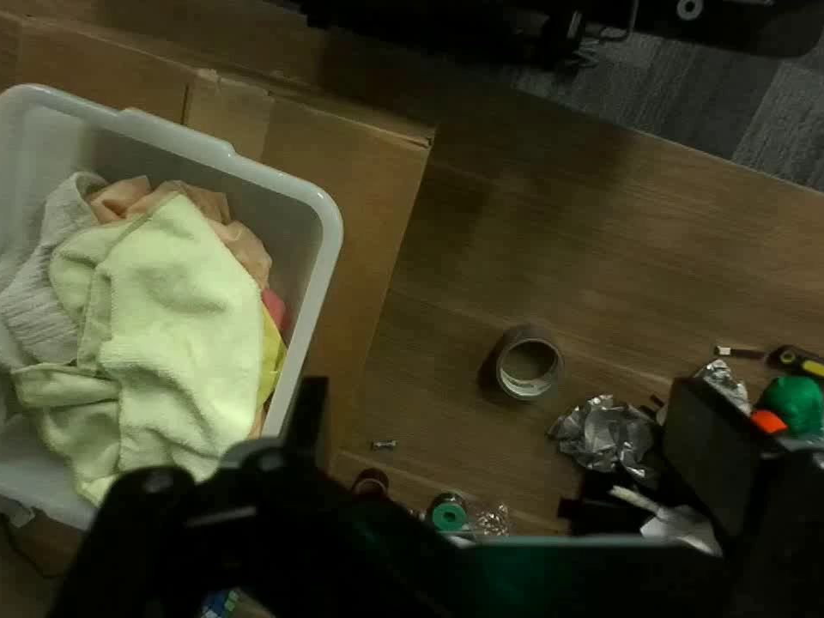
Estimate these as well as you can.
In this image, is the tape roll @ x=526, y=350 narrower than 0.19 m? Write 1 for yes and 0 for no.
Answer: 1
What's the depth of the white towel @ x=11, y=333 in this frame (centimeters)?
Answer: Around 49.2 cm.
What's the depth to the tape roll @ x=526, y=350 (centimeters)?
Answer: Looks like 83.1 cm.
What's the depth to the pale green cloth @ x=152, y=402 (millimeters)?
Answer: The pale green cloth @ x=152, y=402 sits about 489 mm away.
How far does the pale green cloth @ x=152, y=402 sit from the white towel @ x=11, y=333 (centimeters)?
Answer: Roughly 12.3 cm in a straight line.
